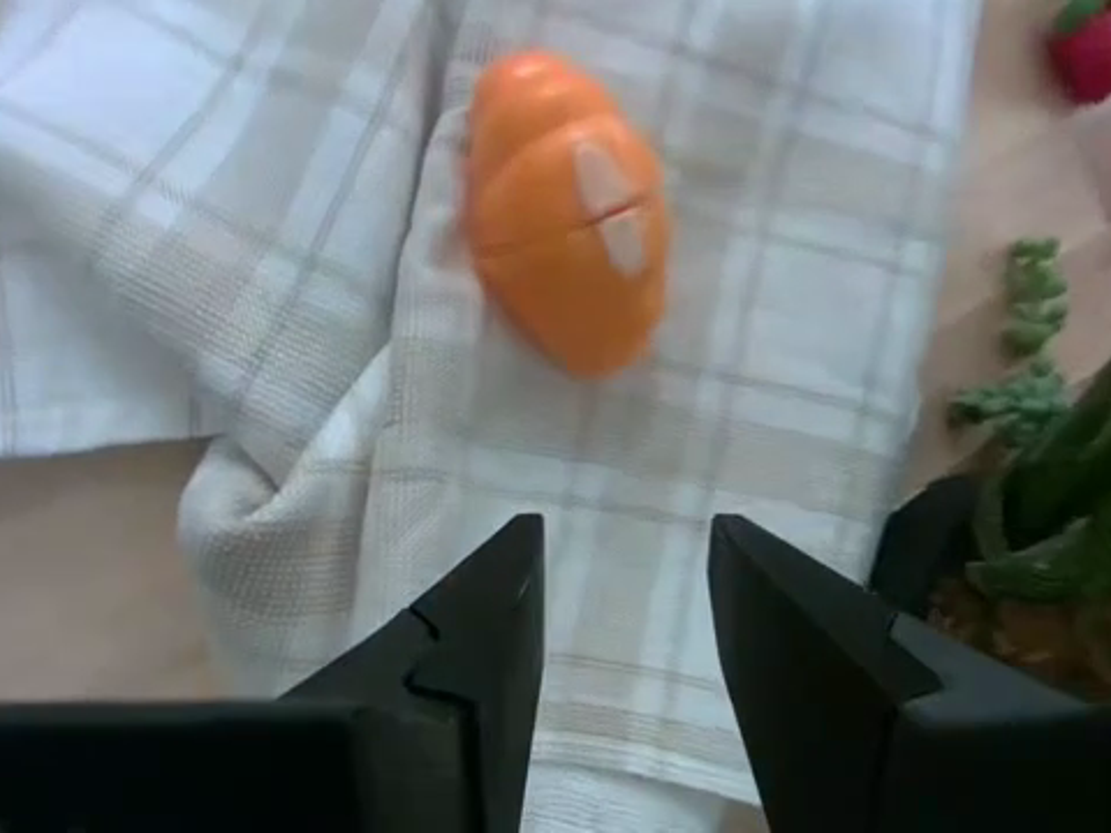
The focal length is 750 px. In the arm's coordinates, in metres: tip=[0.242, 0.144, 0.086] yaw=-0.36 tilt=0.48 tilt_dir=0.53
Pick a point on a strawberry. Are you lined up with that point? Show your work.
Strawberry: at (1093, 54)
Going straight down, the gripper lands at: (516, 507)
Offset right in the image ~ 0.202 m
Offset up in the image ~ 0.147 m
Image right, in the arm's axes = (cos(yaw), sin(yaw)) = (cos(-0.36), sin(-0.36)) = (0.936, -0.352)
Image up, in the arm's axes = (-sin(yaw), cos(yaw)) = (0.352, 0.936)
Move = offset right * image right + offset up * image up = 0.202 * (0.936, -0.352) + 0.147 * (0.352, 0.936) = (0.241, 0.066) m
Goal = tip + move = (0.242, 0.144) + (0.241, 0.066) = (0.483, 0.210) m
Distance to move = sqrt(0.241**2 + 0.066**2) = 0.250 m
Lined up (within 0.02 m)? 0.250 >= 0.02, so no
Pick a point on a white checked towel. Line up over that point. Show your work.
White checked towel: at (163, 264)
Going straight down, the gripper lands at: (516, 507)
Offset right in the image ~ -0.078 m
Offset up in the image ~ 0.054 m
Image right, in the arm's axes = (cos(yaw), sin(yaw)) = (cos(-0.36), sin(-0.36)) = (0.936, -0.352)
Image up, in the arm's axes = (-sin(yaw), cos(yaw)) = (0.352, 0.936)
Move = offset right * image right + offset up * image up = -0.078 * (0.936, -0.352) + 0.054 * (0.352, 0.936) = (-0.054, 0.078) m
Goal = tip + move = (0.242, 0.144) + (-0.054, 0.078) = (0.188, 0.222) m
Distance to move = sqrt((-0.054)**2 + 0.078**2) = 0.095 m
Already lined up (within 0.02 m)? 0.095 >= 0.02, so no
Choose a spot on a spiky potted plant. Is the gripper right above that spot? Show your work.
Spiky potted plant: at (1068, 554)
Going straight down, the gripper lands at: (516, 507)
Offset right in the image ~ 0.102 m
Offset up in the image ~ -0.007 m
Image right, in the arm's axes = (cos(yaw), sin(yaw)) = (cos(-0.36), sin(-0.36)) = (0.936, -0.352)
Image up, in the arm's axes = (-sin(yaw), cos(yaw)) = (0.352, 0.936)
Move = offset right * image right + offset up * image up = 0.102 * (0.936, -0.352) + (-0.007) * (0.352, 0.936) = (0.093, -0.042) m
Goal = tip + move = (0.242, 0.144) + (0.093, -0.042) = (0.335, 0.102) m
Distance to move = sqrt(0.093**2 + (-0.042)**2) = 0.102 m
Lined up (within 0.02 m)? 0.102 >= 0.02, so no
